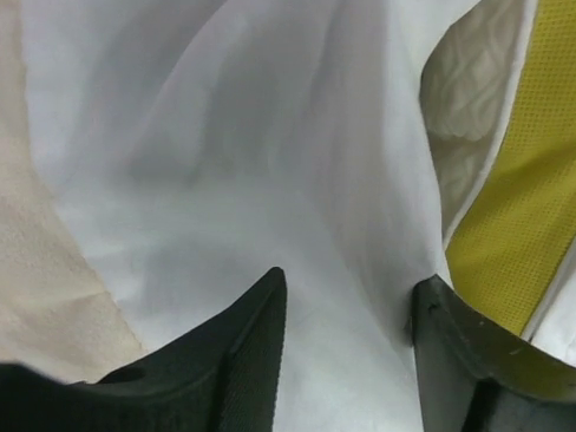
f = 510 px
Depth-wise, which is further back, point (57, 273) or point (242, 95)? Point (57, 273) sits farther back.
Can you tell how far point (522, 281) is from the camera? Maybe 0.167 meters.
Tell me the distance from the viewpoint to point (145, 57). About 0.169 meters.
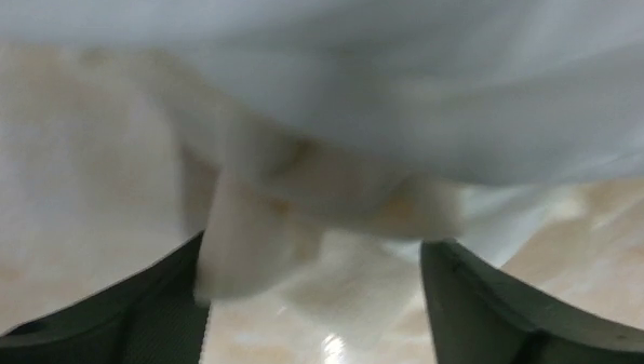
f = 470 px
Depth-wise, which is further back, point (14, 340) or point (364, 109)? Point (364, 109) sits farther back.
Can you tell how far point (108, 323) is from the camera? Maybe 0.076 meters.
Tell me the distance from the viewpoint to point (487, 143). About 0.151 meters.
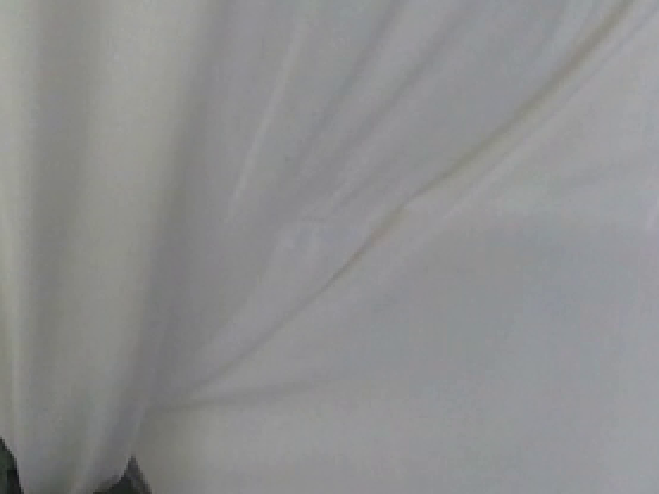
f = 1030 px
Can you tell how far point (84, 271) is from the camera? Maybe 0.124 meters.
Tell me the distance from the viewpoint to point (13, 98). About 0.120 meters.
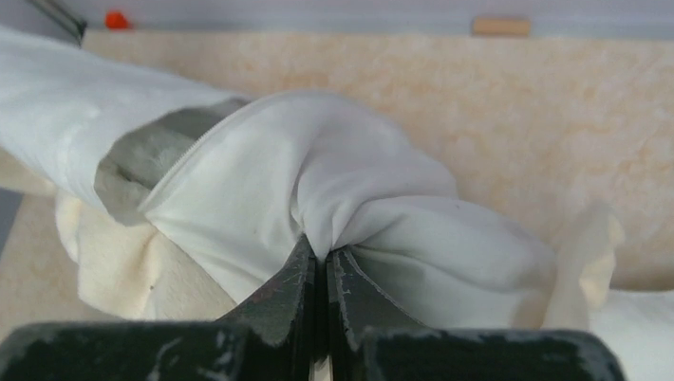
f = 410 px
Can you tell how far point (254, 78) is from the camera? Maybe 0.631 meters.
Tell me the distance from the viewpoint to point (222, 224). About 0.167 meters.
